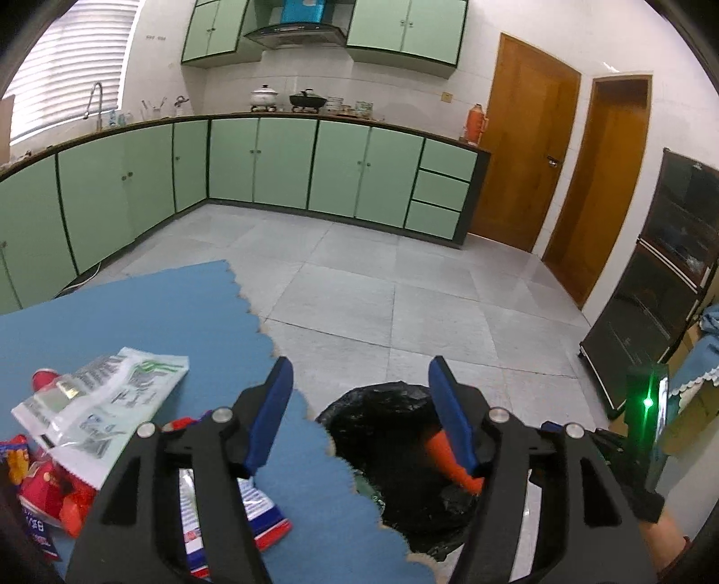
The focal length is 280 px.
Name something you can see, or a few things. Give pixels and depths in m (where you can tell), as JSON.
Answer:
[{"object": "bin", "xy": [387, 418], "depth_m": 0.490}, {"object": "blue tablecloth", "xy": [135, 314], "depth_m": 0.248}, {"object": "white-and-green printed bag", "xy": [104, 404]}, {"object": "dark glass cabinet", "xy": [665, 278]}]

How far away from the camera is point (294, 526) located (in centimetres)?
13.0

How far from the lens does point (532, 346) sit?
3.783ft

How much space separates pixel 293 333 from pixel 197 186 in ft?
5.47

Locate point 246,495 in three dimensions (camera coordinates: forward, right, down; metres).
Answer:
(0.130, -0.073, 0.127)

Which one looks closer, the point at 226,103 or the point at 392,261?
the point at 392,261

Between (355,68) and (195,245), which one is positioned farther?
(355,68)

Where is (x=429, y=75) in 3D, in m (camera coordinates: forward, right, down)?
(1.694, 0.564, -1.827)

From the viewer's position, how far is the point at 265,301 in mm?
1114

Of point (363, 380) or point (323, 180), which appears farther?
point (323, 180)

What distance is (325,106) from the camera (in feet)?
5.69

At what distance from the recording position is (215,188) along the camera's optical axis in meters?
1.94

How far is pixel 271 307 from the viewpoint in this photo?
1086 mm

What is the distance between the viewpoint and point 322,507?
0.475 feet

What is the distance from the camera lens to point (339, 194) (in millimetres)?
1867

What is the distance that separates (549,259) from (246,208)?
2791mm

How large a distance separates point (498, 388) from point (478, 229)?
186.4cm

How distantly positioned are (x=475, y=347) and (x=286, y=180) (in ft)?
5.48
